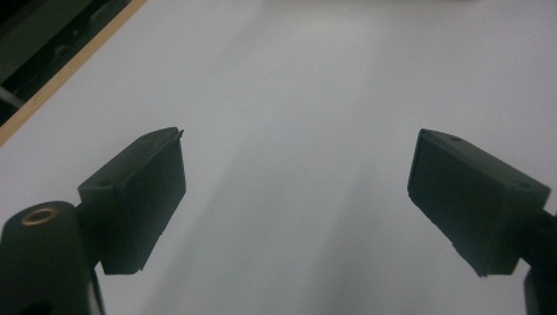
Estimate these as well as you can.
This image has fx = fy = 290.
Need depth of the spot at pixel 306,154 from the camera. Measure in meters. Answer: About 0.192 meters.
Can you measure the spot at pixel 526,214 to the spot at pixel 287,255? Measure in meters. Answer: About 0.116 meters.
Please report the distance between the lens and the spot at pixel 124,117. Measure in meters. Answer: About 0.259 meters.
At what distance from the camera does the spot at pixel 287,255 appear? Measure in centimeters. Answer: About 16.1 centimeters.
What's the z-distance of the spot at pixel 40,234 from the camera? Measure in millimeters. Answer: About 58 millimeters.
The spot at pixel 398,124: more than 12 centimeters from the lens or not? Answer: Yep.
